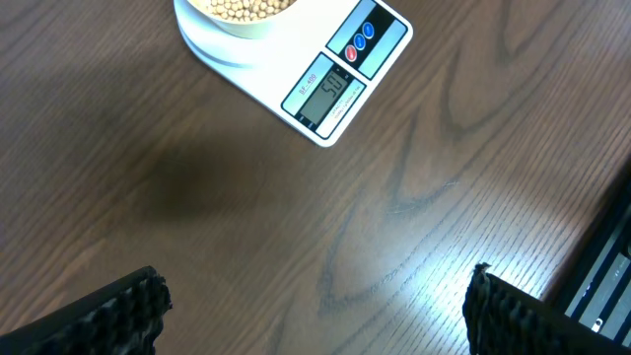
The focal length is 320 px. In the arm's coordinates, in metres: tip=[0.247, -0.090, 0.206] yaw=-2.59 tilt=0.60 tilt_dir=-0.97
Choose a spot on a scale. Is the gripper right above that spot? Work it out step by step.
Scale: pixel (310, 70)
Spot straight below the gripper: (324, 244)
Error right in the picture ≈ -0.014 m
Error up in the picture ≈ 0.164 m
Picture right, in the arm's axes = (cos(yaw), sin(yaw)) = (cos(-2.59), sin(-2.59)) = (-0.852, -0.524)
Picture up, in the arm's axes = (-sin(yaw), cos(yaw)) = (0.524, -0.852)
Move = error right × picture right + error up × picture up = -0.014 × (-0.852, -0.524) + 0.164 × (0.524, -0.852) = (0.098, -0.132) m
New position = tip + move = (0.247, -0.090) + (0.098, -0.132) = (0.345, -0.222) m
Distance to move = √(0.098² + (-0.132)²) = 0.164 m
Lined up (within 0.02 m)? 0.164 ≥ 0.02, so no
